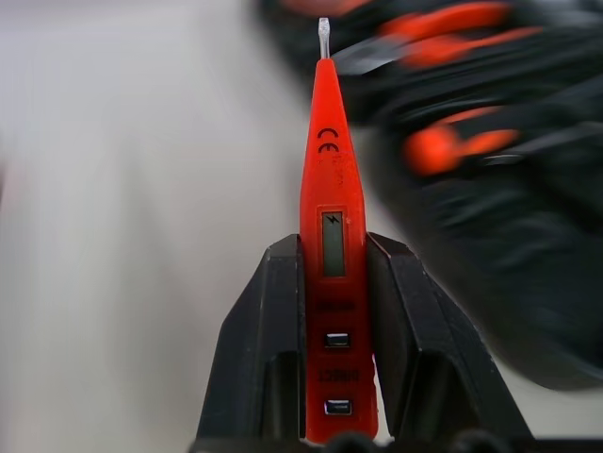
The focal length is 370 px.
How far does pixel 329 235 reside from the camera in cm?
8.5

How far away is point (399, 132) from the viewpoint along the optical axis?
0.165m

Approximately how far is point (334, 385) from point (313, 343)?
11 mm

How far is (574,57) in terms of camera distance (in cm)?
20.4

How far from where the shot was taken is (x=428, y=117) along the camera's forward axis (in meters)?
0.167

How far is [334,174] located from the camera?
0.089 m

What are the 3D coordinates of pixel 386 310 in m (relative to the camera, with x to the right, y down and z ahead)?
(0.017, 0.016, 0.072)

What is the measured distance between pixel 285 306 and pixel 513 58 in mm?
200

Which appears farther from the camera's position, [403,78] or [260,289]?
[403,78]

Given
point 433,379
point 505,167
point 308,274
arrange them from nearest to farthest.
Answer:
1. point 433,379
2. point 308,274
3. point 505,167

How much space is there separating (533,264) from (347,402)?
0.318ft

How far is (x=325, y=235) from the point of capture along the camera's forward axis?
8.6 cm

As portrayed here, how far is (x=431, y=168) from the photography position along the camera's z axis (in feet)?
0.520

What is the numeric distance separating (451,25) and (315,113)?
0.518 ft

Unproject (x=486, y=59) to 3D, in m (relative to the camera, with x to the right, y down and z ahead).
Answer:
(0.096, -0.087, 0.190)

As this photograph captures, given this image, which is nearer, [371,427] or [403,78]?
[371,427]

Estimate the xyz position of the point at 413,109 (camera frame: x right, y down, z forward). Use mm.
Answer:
(51, -54, 169)

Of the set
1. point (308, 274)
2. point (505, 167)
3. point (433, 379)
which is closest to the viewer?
point (433, 379)

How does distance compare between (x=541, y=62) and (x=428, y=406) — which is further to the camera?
(x=541, y=62)

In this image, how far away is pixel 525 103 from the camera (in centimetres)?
18.0

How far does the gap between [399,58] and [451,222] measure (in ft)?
0.312

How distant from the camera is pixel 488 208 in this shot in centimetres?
15.1

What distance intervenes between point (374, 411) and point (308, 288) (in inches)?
1.28
